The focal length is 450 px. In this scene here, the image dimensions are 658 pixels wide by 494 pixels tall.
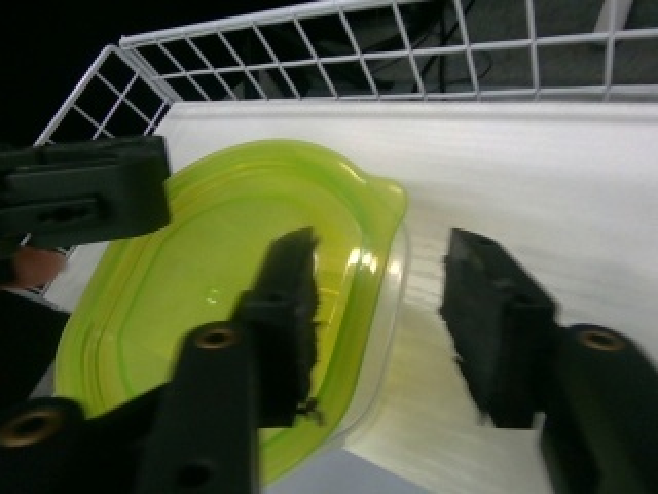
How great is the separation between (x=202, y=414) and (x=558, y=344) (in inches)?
2.07

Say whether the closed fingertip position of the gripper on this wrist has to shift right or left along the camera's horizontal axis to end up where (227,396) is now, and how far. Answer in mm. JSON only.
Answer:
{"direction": "left", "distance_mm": 24}

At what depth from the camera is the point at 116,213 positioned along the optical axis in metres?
0.136

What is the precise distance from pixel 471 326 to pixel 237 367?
4.6 centimetres

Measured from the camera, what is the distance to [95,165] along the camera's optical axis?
0.130 m

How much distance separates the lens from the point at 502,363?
0.239ft

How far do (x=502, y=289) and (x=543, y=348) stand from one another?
0.011 metres

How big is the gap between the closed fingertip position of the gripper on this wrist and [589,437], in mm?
64

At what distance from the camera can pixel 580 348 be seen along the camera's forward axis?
0.065 metres

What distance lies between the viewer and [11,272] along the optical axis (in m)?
0.166

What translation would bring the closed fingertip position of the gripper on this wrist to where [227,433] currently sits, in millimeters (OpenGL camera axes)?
(-22, -15, 61)

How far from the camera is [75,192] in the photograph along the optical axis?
0.432ft

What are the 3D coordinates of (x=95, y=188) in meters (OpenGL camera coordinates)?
(-0.069, 0.017, -0.132)

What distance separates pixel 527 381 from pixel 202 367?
0.052m

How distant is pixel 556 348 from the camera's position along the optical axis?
6.8cm

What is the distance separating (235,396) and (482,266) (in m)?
0.050

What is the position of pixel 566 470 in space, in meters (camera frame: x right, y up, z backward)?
(0.034, -0.032, -0.063)

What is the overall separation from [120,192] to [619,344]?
129 millimetres

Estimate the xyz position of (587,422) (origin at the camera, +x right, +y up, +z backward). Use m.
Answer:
(0.033, -0.022, -0.055)

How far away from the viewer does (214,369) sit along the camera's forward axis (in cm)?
6.1

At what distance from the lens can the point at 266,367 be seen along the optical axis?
7.5 centimetres
